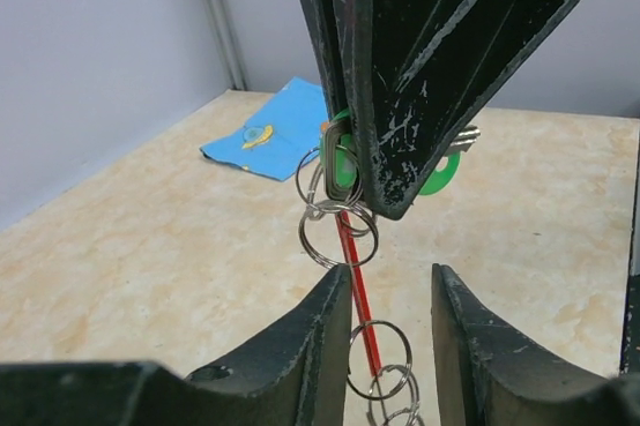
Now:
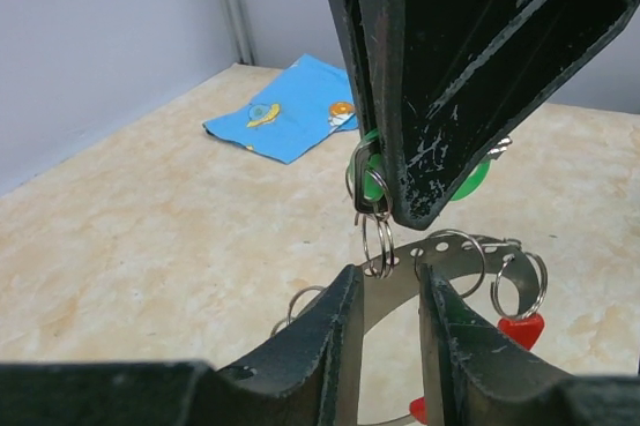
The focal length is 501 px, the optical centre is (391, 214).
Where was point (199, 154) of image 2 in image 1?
[197, 176]
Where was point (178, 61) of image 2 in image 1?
[173, 90]
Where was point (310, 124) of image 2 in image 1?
[302, 142]
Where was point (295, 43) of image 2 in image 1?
[285, 67]
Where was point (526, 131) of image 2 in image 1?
[508, 137]
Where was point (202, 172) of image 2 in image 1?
[201, 193]
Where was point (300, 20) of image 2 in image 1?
[289, 45]
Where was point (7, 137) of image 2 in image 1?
[13, 170]
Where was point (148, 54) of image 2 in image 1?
[144, 85]
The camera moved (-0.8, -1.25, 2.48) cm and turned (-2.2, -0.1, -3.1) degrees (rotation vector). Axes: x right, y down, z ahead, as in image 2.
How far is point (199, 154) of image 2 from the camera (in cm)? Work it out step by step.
In image 1: (197, 176)
Lens distortion: small
With the camera's turn undone = (197, 176) rotated by (2.2, 0.1, 3.1) degrees = (200, 146)
Parallax in y = 146 - 154 = -8 px, too small to triangulate
Depth by eye ≈ 64.4 cm
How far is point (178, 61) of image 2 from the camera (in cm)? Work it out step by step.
In image 1: (173, 90)
Lens distortion: small
With the camera's turn undone = (173, 90) rotated by (2.2, 0.1, 3.1) degrees = (179, 58)
Parallax in y = 58 - 61 = -3 px, too small to triangulate
Depth by eye ≈ 82.2 cm
